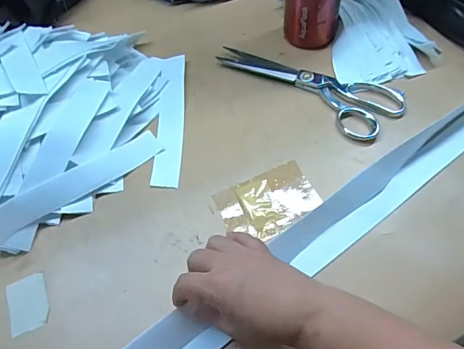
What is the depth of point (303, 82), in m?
0.509
